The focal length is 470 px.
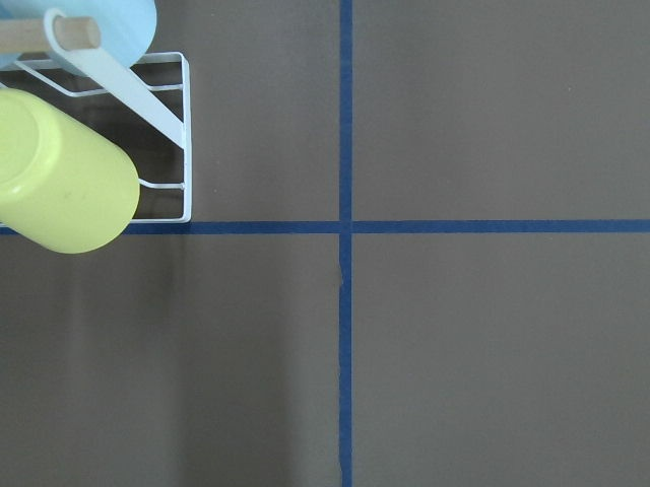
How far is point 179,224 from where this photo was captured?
36.7cm

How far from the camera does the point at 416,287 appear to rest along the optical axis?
36.0 cm

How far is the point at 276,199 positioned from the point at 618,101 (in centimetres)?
27.5

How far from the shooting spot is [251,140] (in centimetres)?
36.9

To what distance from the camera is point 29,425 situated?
1.187ft

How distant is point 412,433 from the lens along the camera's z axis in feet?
1.163

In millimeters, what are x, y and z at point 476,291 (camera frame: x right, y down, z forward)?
(115, 38, 358)

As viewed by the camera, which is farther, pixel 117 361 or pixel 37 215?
pixel 117 361

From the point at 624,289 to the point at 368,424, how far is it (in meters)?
0.220

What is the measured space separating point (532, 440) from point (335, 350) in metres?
0.162

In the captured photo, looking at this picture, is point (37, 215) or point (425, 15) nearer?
point (37, 215)

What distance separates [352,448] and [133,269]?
0.218 meters

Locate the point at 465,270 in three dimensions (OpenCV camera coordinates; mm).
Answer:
(107, 22, 359)

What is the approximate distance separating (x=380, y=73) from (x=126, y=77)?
194 millimetres

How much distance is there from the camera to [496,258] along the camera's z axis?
35.9cm

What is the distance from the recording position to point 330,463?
0.355 metres

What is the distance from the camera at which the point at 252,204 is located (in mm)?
366

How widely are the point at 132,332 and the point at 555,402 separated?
0.326 metres

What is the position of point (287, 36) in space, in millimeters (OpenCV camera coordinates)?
(-30, -164, 372)

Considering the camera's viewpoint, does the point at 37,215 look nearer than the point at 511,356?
Yes

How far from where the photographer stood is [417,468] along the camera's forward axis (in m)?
0.353
